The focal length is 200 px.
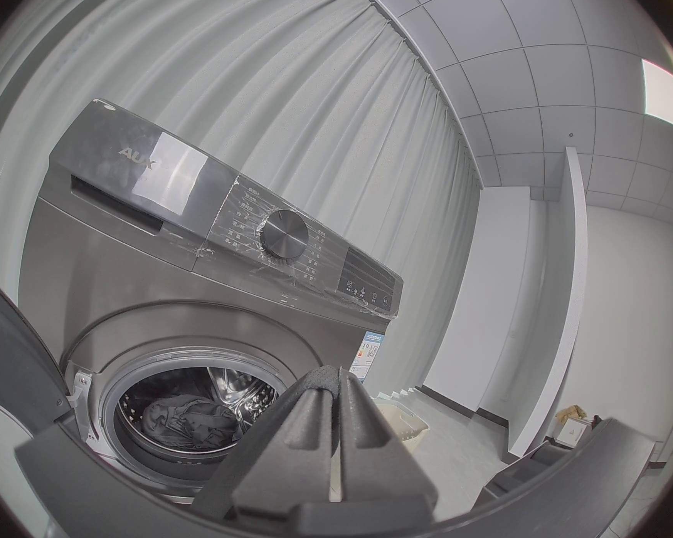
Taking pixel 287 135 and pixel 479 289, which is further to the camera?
pixel 479 289

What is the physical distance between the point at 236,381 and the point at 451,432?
1.84 metres

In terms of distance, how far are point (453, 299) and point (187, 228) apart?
8.551 ft

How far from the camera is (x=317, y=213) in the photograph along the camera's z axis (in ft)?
2.95

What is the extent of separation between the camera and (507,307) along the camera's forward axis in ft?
6.14

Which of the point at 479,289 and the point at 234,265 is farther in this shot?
the point at 479,289

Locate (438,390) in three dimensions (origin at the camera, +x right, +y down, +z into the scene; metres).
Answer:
(1.222, 1.451, 2.012)

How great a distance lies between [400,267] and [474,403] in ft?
6.20

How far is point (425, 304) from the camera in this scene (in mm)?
1718

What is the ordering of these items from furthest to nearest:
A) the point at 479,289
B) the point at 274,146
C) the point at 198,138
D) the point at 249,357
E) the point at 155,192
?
the point at 479,289 → the point at 274,146 → the point at 198,138 → the point at 249,357 → the point at 155,192

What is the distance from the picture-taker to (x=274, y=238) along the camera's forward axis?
8.63 inches

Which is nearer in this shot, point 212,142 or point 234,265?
point 234,265

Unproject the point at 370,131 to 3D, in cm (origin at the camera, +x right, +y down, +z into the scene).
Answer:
(20.2, -80.7, 101.9)

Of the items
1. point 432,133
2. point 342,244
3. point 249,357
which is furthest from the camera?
point 432,133

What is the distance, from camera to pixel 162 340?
0.18m

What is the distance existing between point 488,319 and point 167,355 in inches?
106.60

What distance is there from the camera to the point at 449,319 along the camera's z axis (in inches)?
89.00

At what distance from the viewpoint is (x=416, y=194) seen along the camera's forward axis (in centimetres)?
136.4

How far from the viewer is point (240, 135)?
0.62 m

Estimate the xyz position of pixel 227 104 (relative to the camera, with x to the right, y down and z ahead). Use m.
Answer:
(-0.407, -0.622, 0.555)

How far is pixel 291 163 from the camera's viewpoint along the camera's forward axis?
77.8 cm

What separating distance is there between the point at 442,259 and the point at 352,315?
1788 millimetres

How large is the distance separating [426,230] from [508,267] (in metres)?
1.47
